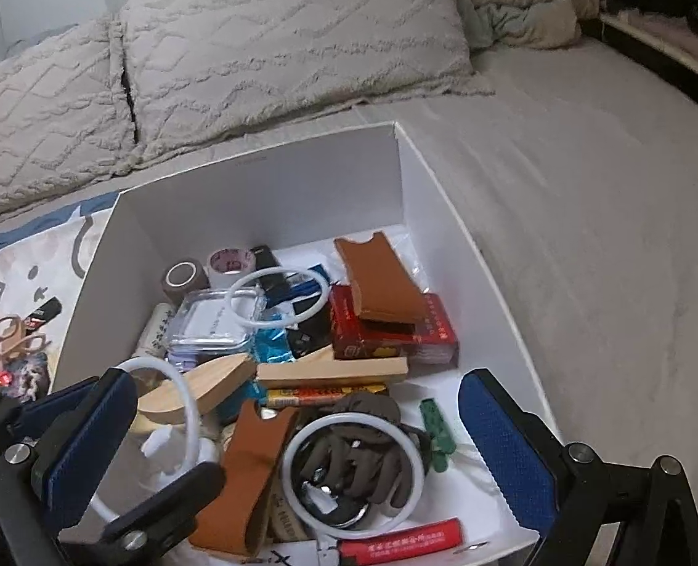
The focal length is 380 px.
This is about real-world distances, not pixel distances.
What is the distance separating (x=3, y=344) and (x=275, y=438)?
34.7 cm

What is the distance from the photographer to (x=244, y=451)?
208 millimetres

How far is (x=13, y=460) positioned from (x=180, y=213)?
1.004ft

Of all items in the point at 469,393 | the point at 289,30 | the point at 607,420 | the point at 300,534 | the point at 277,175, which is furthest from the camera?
the point at 289,30

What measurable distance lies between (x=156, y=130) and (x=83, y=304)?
0.499 m

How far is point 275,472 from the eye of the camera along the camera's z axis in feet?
0.640

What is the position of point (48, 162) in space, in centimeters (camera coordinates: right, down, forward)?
(-56.4, -22.8, 53.1)

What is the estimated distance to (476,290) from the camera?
0.681 feet

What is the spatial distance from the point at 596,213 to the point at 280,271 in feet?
1.182

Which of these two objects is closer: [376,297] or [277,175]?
[376,297]

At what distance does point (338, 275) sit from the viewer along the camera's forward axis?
33.3 centimetres

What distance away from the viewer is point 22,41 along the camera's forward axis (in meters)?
0.575

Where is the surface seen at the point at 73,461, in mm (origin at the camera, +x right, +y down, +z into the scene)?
(-58, 41, 61)

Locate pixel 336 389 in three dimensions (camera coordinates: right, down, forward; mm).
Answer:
(-7, 68, 237)

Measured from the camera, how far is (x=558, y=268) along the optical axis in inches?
13.10

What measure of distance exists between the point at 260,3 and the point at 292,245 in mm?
495

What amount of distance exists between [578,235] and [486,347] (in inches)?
9.54

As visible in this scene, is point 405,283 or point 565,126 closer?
point 405,283

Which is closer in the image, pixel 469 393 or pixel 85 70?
pixel 469 393

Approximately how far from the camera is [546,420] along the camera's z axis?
13.6 centimetres

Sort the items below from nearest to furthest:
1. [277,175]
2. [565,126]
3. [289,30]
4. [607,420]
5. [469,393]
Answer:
[469,393]
[607,420]
[277,175]
[565,126]
[289,30]

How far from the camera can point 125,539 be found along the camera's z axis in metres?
0.082

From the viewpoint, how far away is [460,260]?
0.737 ft
